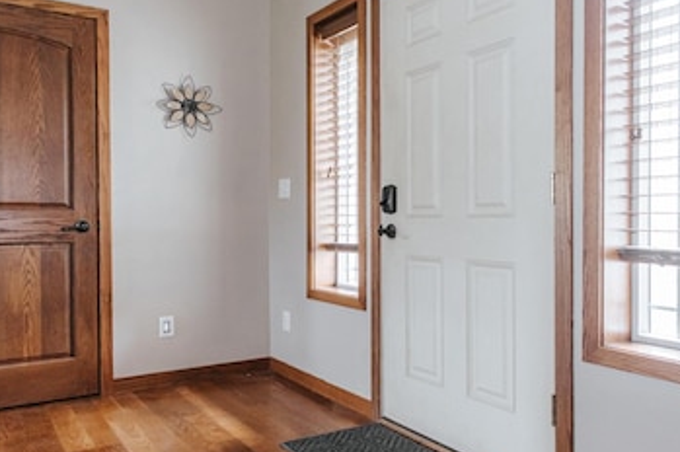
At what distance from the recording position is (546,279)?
2.06 meters

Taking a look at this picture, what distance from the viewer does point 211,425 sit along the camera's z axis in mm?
2874

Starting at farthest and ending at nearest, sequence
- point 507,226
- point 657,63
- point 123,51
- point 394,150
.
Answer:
point 123,51, point 394,150, point 507,226, point 657,63

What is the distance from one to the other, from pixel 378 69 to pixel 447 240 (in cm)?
90

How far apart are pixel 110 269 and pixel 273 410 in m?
1.16

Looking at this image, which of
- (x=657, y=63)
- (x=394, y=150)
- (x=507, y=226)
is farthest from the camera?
(x=394, y=150)

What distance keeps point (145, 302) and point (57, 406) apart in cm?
67

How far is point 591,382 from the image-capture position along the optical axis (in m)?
1.90

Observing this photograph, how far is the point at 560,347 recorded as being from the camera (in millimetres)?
1997

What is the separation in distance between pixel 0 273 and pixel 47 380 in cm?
59

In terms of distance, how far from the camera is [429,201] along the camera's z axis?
2607 mm

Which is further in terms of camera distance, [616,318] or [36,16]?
[36,16]

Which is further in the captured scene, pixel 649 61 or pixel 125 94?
pixel 125 94

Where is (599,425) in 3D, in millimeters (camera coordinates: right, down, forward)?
(777, 598, 1877)

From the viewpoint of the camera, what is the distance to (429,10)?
2593 mm

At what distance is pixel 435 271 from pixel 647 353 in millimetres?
958

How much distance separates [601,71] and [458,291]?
97 cm

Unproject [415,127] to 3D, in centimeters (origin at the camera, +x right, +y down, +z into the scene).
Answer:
(32, -41, 268)

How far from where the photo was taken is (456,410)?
8.07 ft

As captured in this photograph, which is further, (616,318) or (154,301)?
(154,301)

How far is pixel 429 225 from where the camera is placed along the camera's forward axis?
103 inches

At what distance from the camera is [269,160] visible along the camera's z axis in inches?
154

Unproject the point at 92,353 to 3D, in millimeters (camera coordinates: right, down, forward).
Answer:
(-1302, 674, 3357)
